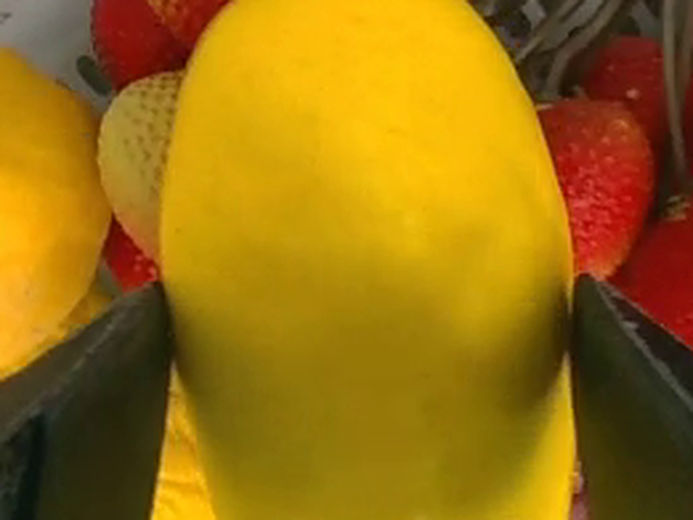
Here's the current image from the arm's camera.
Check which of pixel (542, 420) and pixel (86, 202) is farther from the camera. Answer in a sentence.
Checking pixel (542, 420) against pixel (86, 202), the farther from the camera turns out to be pixel (86, 202).
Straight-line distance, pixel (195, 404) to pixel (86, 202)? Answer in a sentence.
The direct distance between pixel (195, 404) and pixel (86, 202) works out to 6.2 centimeters.
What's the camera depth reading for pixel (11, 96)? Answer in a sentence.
The camera sees pixel (11, 96) at a depth of 19.1 centimeters.
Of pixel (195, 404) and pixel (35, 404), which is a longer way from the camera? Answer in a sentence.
Checking pixel (195, 404) against pixel (35, 404), the farther from the camera turns out to be pixel (195, 404).
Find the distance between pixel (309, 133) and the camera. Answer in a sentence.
In this image, the depth of pixel (309, 133) is roughly 13.1 centimeters.
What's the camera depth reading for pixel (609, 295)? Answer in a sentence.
The depth of pixel (609, 295) is 13.7 centimeters.
